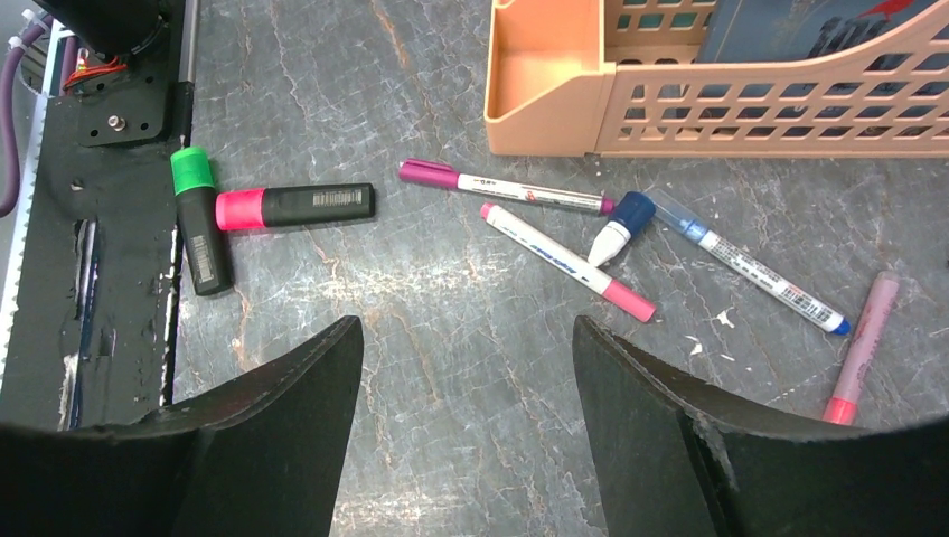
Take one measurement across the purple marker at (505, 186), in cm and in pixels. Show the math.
Physical size ~ 14.0 cm
Edge pixels: (400, 168), (613, 205)
Size in the image = sqrt((613 - 400)**2 + (205 - 168)**2) = 216 px
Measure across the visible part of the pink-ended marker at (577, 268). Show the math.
Physical size ~ 12.1 cm
Edge pixels: (483, 208), (650, 315)
Size in the image = sqrt((650 - 483)**2 + (315 - 208)**2) = 198 px
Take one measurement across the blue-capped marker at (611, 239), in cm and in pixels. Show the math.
Physical size ~ 5.2 cm
Edge pixels: (592, 263), (646, 196)
Size in the image = sqrt((646 - 592)**2 + (263 - 196)**2) = 86 px
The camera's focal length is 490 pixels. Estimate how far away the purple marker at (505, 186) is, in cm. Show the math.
Distance = focal length * physical size / size in the image = 490 * 14.0 / 216 = 31.8 cm
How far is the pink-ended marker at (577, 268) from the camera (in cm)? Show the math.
Distance = focal length * physical size / size in the image = 490 * 12.1 / 198 = 29.9 cm
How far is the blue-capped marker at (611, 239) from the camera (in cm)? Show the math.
Distance = focal length * physical size / size in the image = 490 * 5.2 / 86 = 29.6 cm
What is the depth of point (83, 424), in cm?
31.3
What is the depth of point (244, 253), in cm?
33.1
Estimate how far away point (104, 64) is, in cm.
36.5
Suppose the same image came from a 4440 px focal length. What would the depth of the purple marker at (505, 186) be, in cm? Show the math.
Distance = focal length * physical size / size in the image = 4440 * 14.0 / 216 = 287.8 cm
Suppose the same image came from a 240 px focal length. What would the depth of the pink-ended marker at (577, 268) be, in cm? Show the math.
Distance = focal length * physical size / size in the image = 240 * 12.1 / 198 = 14.7 cm
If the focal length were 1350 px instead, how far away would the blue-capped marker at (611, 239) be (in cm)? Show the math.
Distance = focal length * physical size / size in the image = 1350 * 5.2 / 86 = 81.6 cm
